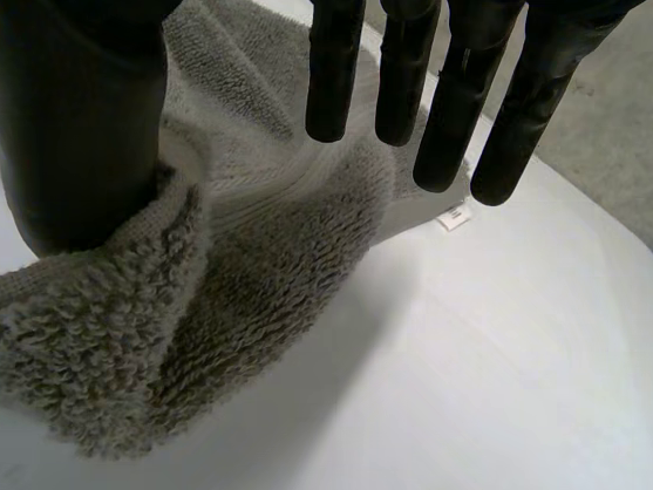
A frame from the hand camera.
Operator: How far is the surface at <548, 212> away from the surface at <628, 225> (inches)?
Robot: The distance is about 12 inches.
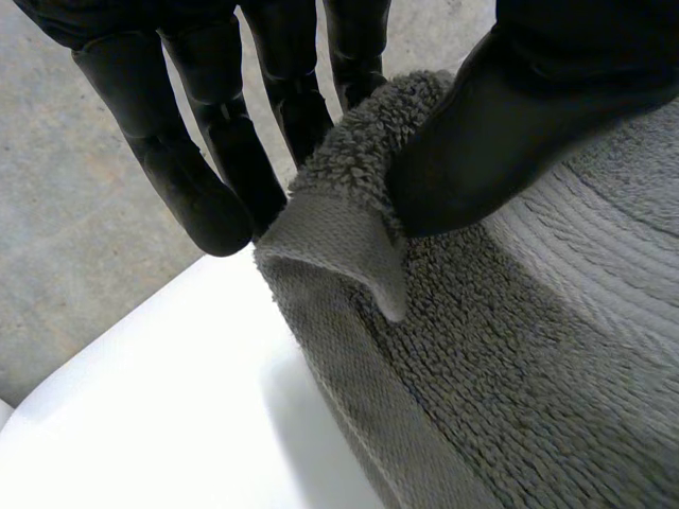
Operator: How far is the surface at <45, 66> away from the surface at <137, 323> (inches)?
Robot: The distance is about 11 inches.
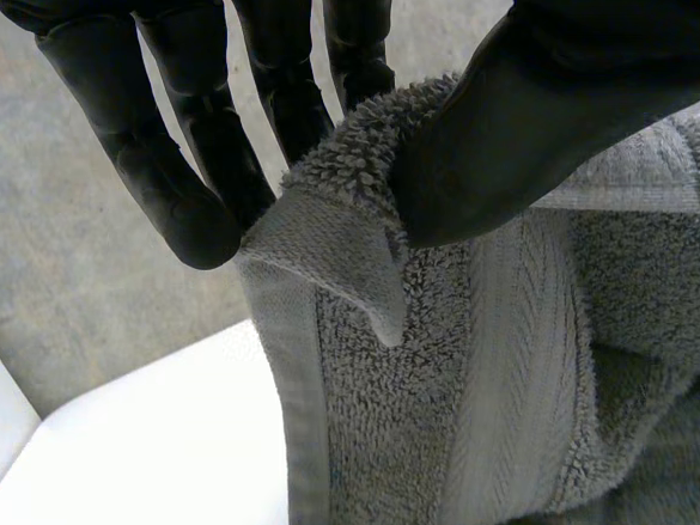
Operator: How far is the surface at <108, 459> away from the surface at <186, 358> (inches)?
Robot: The distance is about 7 inches.
